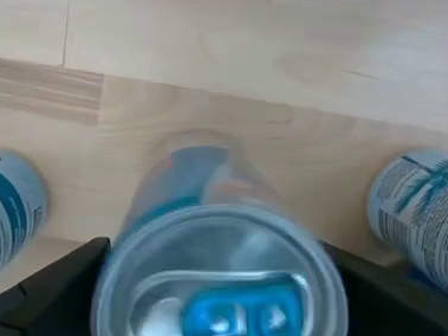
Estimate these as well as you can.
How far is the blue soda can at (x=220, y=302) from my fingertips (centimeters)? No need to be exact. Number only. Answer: 3
